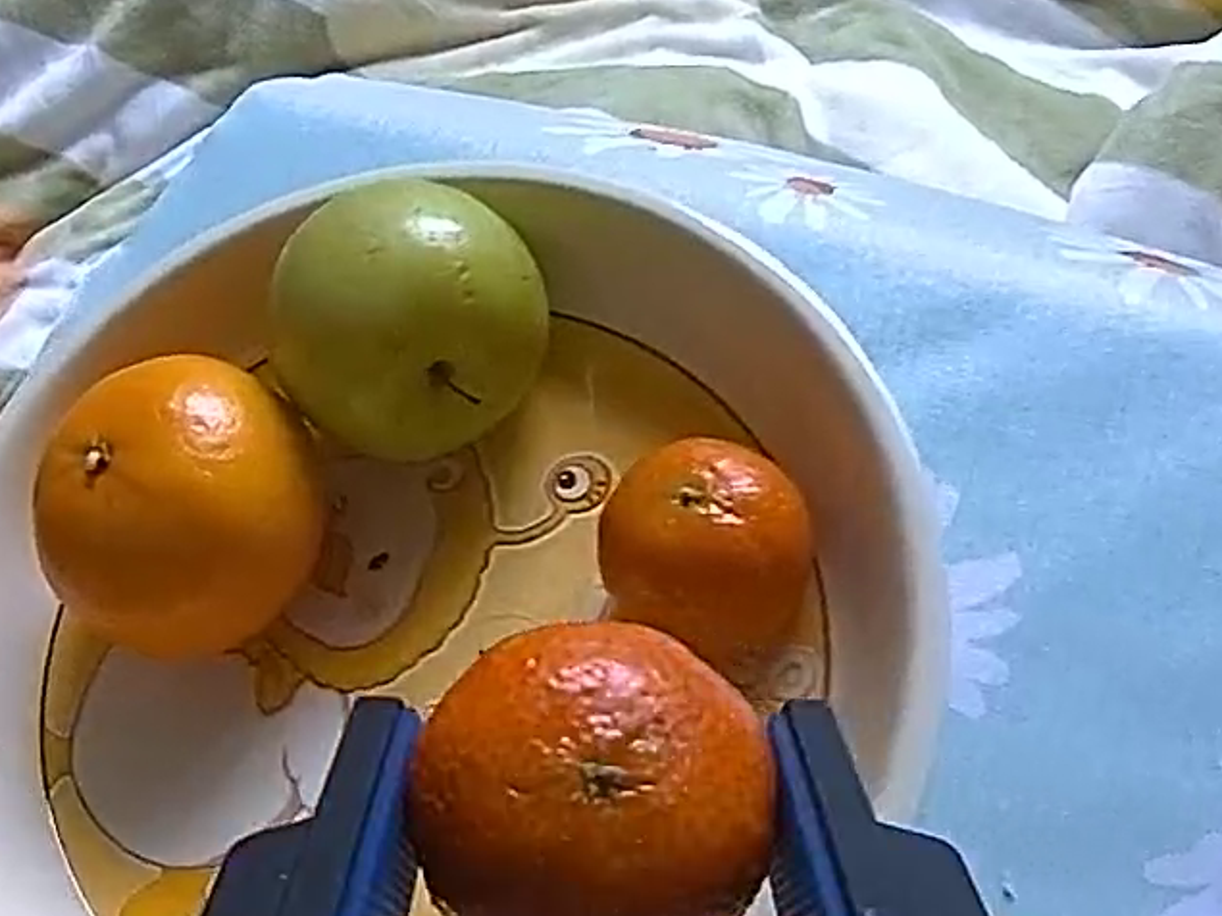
(1) If the tangerine at (178, 485) were nudged slightly to the right in the image, would the gap between it and the green apple at (403, 303) in the photo shrink?
Solution: yes
(2) Which side edge of the image does the tangerine at (178, 485) fail to be nearer to than the green apple at (403, 303), left or right?
Solution: right
(3) If you stood in front of the camera, facing it, which way, right or left, would you turn your head to look straight at the bowl at (114, 772)?
Solution: right
